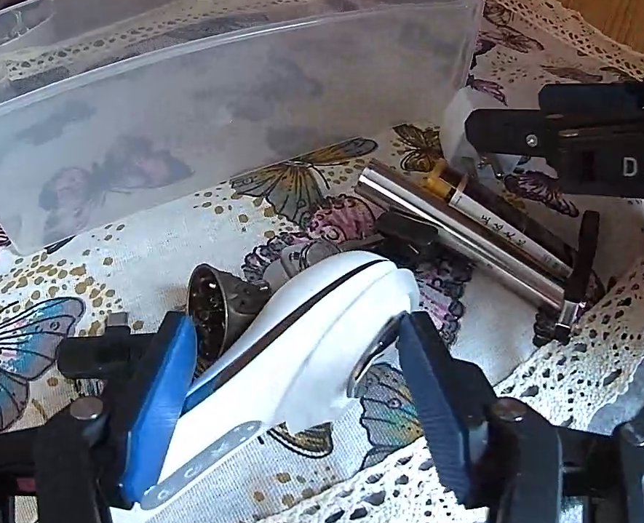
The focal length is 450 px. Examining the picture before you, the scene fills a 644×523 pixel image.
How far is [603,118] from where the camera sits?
0.409ft

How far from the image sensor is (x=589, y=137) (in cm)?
11.8

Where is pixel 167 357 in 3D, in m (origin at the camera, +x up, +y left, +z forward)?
(-0.022, 0.033, 0.093)

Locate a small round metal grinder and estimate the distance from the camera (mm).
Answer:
(215, 308), 140 mm

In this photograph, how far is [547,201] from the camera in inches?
8.11

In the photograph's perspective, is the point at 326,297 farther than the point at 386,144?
No

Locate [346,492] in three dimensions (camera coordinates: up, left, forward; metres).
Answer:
(-0.069, -0.008, 0.121)

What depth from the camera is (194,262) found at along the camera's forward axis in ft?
0.574

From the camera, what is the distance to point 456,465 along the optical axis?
2.92 inches

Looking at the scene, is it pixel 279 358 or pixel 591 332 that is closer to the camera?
pixel 279 358

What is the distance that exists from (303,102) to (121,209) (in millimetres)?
97

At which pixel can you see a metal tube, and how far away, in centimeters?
[466, 235], 16.4 centimeters

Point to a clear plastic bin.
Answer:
(212,89)

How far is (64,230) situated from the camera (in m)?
0.176

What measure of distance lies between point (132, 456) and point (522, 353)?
134 millimetres

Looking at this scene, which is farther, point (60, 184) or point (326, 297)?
point (60, 184)

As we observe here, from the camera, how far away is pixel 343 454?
130 mm

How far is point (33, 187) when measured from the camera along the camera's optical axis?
0.156 metres

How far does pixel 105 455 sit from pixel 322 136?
185 millimetres

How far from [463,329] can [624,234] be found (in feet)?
0.346
